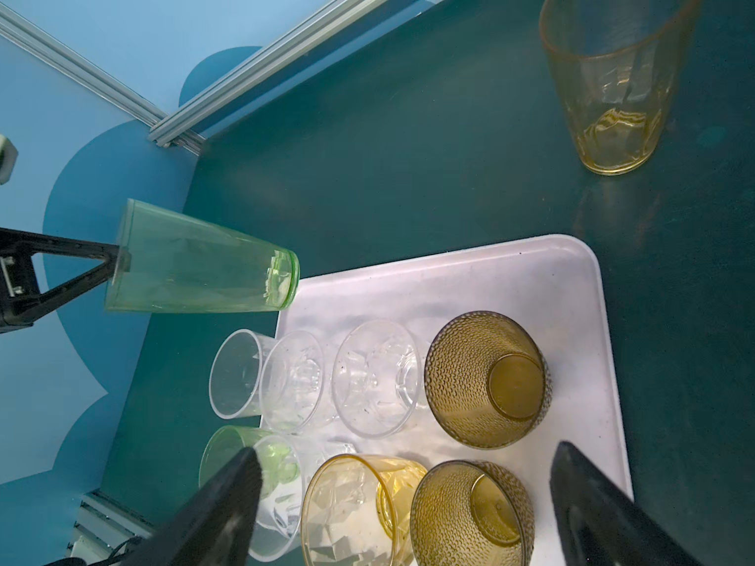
Is the tray seen at column 529, row 279 located at the right of the gripper, in this picture? Yes.
Is the tall amber tumbler seen at column 638, row 46 located at the right of the gripper, in this picture? Yes.
Along the line the hand is pointing, how far ahead of the fingertips does the tray seen at column 529, row 279 lie? Measure in mm. 214 mm or so.
Operator here: in the gripper camera, should I jog up or down to aim at the tall amber tumbler seen at column 638, row 46? Go up to aim at the tall amber tumbler seen at column 638, row 46.
